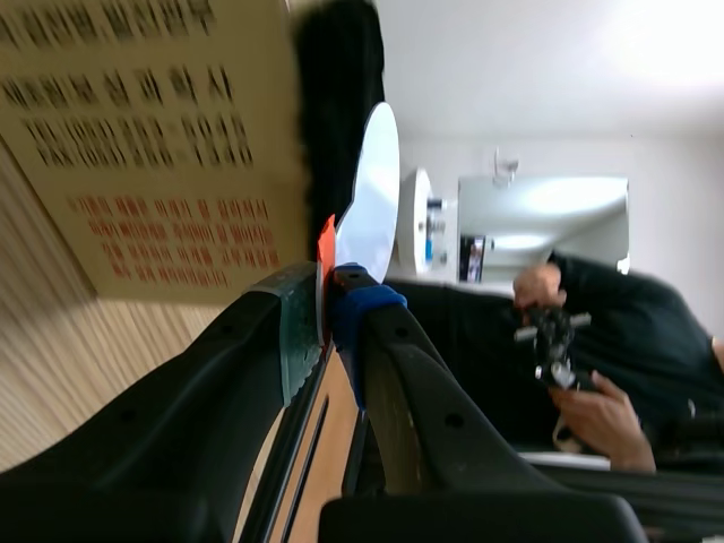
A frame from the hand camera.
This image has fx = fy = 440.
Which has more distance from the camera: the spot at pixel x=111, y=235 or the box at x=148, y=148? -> the spot at pixel x=111, y=235
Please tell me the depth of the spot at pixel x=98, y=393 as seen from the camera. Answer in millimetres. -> 187 millimetres
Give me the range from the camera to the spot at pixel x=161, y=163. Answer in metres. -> 0.132 metres
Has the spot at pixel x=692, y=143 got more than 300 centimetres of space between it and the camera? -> no
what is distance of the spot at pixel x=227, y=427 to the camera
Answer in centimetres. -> 7.6 centimetres
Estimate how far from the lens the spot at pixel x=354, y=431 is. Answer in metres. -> 0.695 metres
